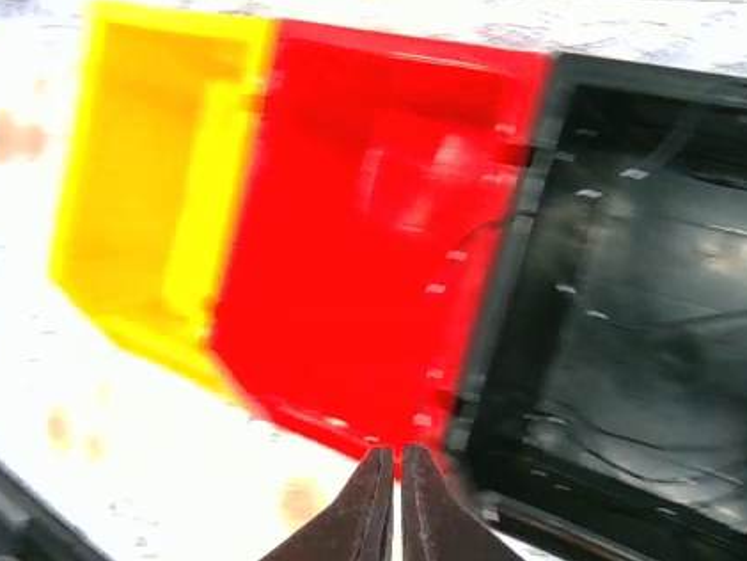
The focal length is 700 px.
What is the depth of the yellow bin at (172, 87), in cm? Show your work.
Physical span ≈ 17.5 cm
Edge pixels: (138, 353), (179, 11)
Span in the image = sqrt((179 - 138)^2 + (353 - 11)^2) = 344 px
Depth = focal length * physical span / span in the image = 700 * 17.5 / 344 = 35.6 cm
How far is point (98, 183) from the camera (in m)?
0.365
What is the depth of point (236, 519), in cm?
40.8
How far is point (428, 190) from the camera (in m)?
0.336
